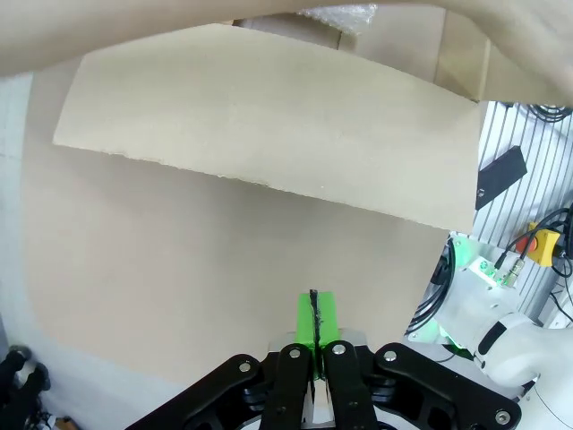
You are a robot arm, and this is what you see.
[INFO] distance between the point at (547, 220) and the point at (198, 392) (inches): 28
[INFO] further back: the point at (485, 398) or the point at (220, 377): point at (220, 377)
[INFO] distance from the point at (197, 369) to the point at (485, 398) (inches): 18
[INFO] the point at (527, 199) to the point at (220, 377) straight line (inches): 28
[INFO] the point at (198, 392) distance from viewpoint (inches): 3
[INFO] more distant of the point at (197, 369) / the point at (547, 220): point at (547, 220)
[INFO] distance camera to the point at (527, 199) (inches): 22
